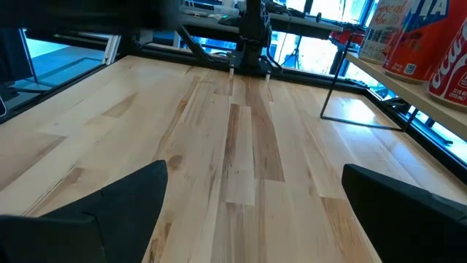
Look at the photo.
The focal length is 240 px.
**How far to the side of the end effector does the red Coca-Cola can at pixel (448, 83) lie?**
20.4 cm to the right

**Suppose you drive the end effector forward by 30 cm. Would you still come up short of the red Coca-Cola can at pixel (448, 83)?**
no

